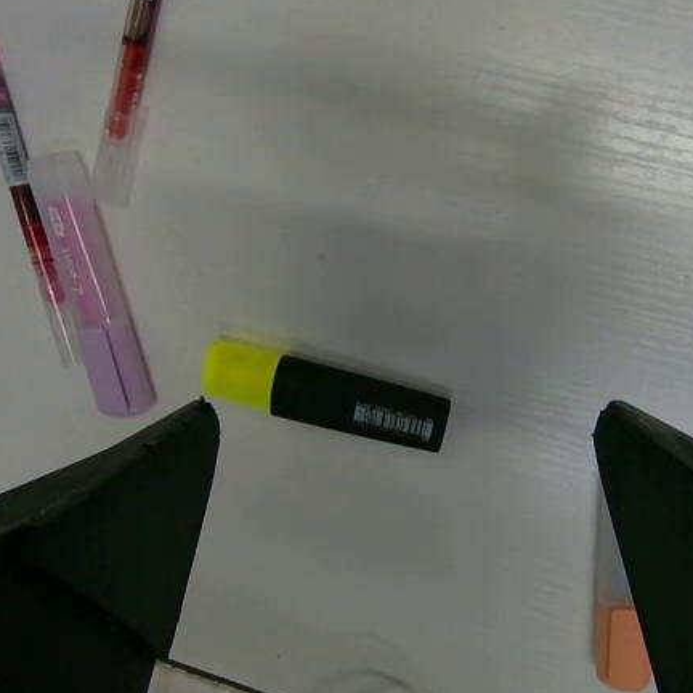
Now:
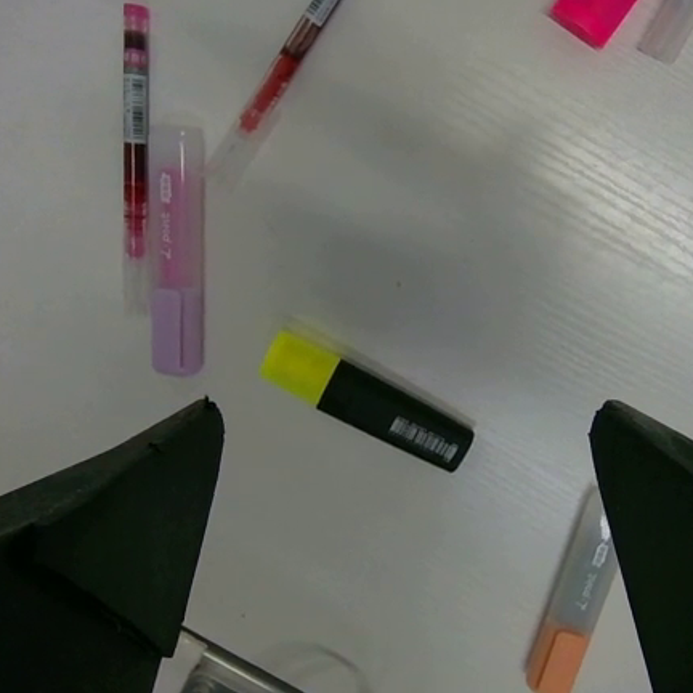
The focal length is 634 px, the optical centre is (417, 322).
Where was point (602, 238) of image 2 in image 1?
[525, 137]
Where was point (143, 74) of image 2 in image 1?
[7, 111]
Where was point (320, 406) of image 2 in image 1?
[272, 411]
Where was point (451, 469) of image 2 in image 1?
[434, 448]
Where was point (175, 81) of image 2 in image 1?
[39, 108]
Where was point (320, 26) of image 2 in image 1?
[151, 0]
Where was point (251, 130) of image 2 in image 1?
[122, 136]
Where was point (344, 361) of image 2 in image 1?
[286, 357]
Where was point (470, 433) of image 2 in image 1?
[446, 403]
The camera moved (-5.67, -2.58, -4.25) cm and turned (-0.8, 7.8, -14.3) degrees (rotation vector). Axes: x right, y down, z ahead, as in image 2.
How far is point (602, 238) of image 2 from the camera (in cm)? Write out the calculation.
Same point in image 1: (525, 137)
Lens distortion: small
Corrected for the turn = (525, 137) rotated by (0.8, -7.8, 14.3) degrees = (481, 152)
Disparity in x = 481 - 602 = -121 px
Pixels from centre = 481 - 417 = 64 px
Depth = (focal length · move right - pixels from centre · move ahead) / disparity = (634 · (-5.67) - 64 · (-4.25)) / (-121) = (-3594.78 - (-272)) / (-121) = -3322.78 / (-121) = 27.5 cm
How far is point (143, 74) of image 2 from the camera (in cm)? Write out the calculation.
Same point in image 1: (7, 111)
Lens distortion: small
Corrected for the turn = (7, 111) rotated by (0.8, -7.8, 14.3) degrees = (-54, -37)
Disparity in x = -54 - 143 = -197 px
Pixels from centre = -54 - 417 = -471 px
Depth = (focal length · move right - pixels from centre · move ahead) / disparity = (634 · (-5.67) - (-471) · (-4.25)) / (-197) = (-3594.78 - 2001.75) / (-197) = -5596.53 / (-197) = 28.4 cm
